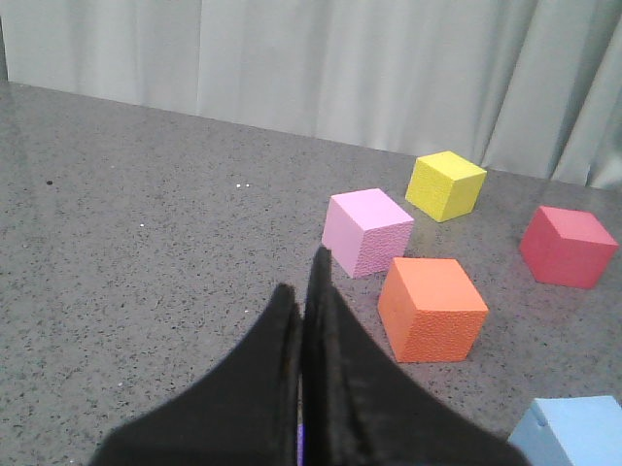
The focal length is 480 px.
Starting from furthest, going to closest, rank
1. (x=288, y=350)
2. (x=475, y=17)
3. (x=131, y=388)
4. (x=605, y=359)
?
(x=475, y=17) > (x=605, y=359) > (x=131, y=388) > (x=288, y=350)

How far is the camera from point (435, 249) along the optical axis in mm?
522

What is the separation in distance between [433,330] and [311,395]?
0.945 ft

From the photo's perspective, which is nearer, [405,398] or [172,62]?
[405,398]

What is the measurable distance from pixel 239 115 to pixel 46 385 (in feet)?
1.572

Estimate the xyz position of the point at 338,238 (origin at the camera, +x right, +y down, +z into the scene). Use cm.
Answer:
(2.6, 2.6, 46.7)

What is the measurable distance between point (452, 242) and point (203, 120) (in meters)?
0.400

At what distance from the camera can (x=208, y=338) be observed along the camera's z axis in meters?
0.373

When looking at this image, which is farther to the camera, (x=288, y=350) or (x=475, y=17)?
(x=475, y=17)

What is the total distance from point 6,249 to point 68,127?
25.6 cm

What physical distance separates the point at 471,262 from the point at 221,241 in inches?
10.44

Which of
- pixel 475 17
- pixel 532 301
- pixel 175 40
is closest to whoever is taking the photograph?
pixel 532 301

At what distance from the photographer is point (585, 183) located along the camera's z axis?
73.2 centimetres

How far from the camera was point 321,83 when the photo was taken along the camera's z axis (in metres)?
0.680

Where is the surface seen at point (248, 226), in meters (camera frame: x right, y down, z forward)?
(-0.067, 0.016, 0.504)

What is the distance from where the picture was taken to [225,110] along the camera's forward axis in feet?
2.342

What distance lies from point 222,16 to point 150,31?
0.106 metres

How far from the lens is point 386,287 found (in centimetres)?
40.6

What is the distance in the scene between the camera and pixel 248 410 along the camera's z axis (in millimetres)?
64

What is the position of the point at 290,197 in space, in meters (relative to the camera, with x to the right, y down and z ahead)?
(-0.026, -0.017, 0.565)

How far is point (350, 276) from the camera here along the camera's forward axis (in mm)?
458

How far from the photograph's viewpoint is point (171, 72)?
0.693m
